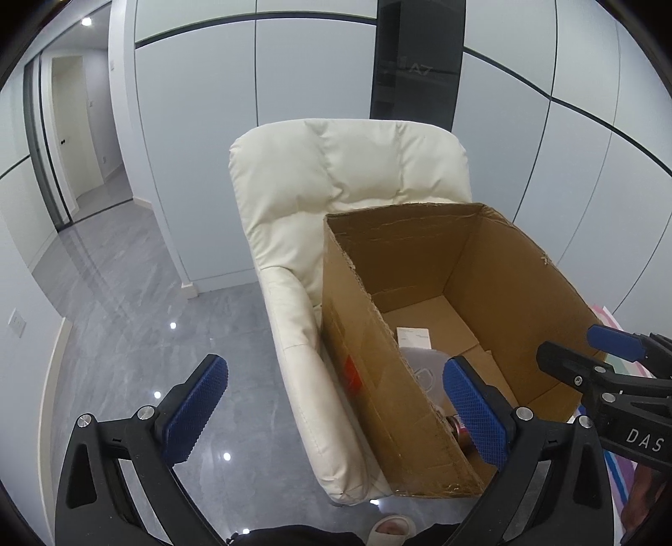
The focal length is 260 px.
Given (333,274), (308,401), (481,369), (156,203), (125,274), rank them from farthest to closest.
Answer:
(125,274) → (156,203) → (481,369) → (333,274) → (308,401)

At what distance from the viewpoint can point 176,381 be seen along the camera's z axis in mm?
745

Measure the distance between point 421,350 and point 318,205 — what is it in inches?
11.68

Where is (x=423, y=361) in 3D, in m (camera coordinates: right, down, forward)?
(0.121, 0.105, 0.323)

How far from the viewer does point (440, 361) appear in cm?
32.4

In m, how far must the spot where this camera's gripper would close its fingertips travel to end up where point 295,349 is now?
0.159

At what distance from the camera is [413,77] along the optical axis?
661mm

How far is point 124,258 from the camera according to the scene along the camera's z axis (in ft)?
3.975

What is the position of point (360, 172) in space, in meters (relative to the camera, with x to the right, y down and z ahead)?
(0.051, -0.213, 0.460)

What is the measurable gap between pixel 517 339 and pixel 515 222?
144.0 centimetres

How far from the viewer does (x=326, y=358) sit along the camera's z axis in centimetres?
38.2

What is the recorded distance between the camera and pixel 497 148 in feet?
3.130

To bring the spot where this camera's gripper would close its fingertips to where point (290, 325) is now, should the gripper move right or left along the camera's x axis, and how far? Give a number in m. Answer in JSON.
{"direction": "left", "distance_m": 0.052}

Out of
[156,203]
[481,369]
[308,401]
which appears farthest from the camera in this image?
[156,203]

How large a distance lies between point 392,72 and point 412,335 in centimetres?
83.9

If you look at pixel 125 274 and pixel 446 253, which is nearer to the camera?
pixel 446 253

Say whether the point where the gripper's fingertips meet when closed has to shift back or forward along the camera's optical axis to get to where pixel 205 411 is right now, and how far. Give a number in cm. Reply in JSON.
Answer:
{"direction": "back", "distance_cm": 4.9}

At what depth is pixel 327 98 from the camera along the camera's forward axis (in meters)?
0.668

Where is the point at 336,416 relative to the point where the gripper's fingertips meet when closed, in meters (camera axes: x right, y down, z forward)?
(0.002, 0.098, 0.105)

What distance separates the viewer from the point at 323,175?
434 mm

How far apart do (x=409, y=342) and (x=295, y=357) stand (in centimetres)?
17.2

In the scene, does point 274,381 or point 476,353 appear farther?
point 274,381

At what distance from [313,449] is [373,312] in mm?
144

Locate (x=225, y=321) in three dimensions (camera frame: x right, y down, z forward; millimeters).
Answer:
(-430, 148, 954)

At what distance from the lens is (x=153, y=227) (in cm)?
145.1

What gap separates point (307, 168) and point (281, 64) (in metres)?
0.487

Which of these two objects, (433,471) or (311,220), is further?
(311,220)
